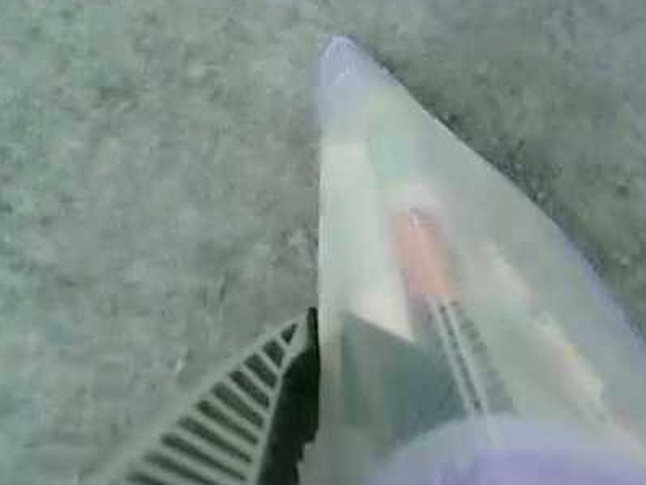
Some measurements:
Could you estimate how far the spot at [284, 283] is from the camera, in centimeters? The camera is 26.4 centimeters from the spot at [284, 283].
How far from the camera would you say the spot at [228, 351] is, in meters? It's about 0.262 meters away.
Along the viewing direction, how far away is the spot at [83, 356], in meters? Depth: 0.253 meters.
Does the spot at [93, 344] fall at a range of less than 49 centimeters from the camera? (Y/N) Y
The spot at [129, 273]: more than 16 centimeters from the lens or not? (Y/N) Y
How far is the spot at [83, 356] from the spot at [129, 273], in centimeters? Somewhere around 3.1 centimeters.
